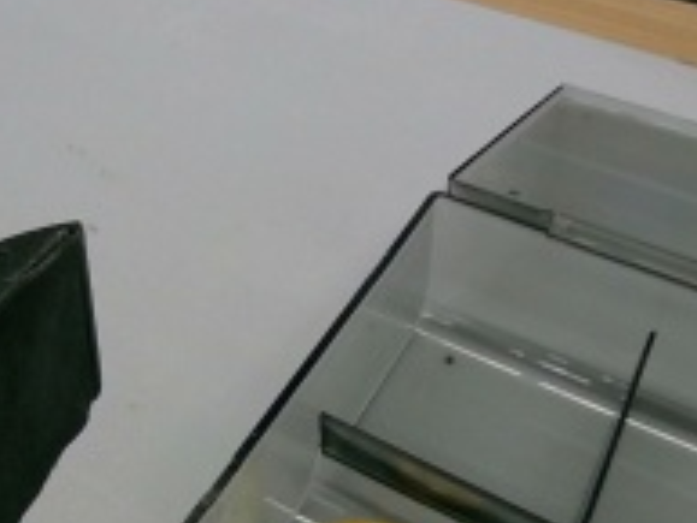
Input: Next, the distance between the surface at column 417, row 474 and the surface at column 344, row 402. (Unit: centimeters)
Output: I get 2.3cm.
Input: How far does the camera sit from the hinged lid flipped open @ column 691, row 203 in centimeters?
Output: It's roughly 25.5cm from the lens.
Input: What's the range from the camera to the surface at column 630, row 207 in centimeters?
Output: I'd estimate 25.3cm.
